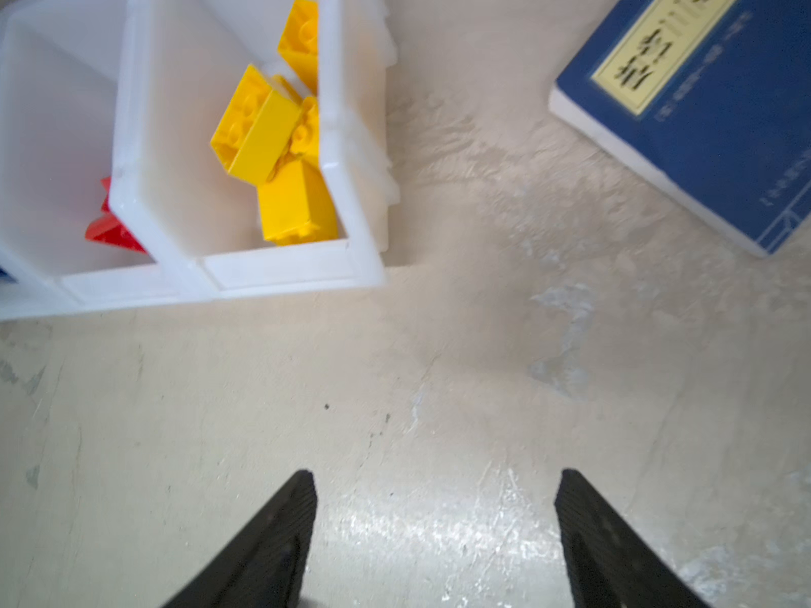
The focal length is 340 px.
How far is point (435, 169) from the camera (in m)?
0.215
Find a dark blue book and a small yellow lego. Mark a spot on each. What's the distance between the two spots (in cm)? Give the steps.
Dark blue book: pixel (741, 98), depth ≈ 16.3 cm
Small yellow lego: pixel (261, 117), depth ≈ 17.5 cm
Gap in the image plane ≈ 23.5 cm
Depth gap = 17.5 − 16.3 = 1.2 cm
Total distance = √(gap in the image plane² + depth gap²) = √(23.5² + 1.2²) = 23.5 cm
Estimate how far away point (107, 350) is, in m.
0.273
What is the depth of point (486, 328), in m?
0.197
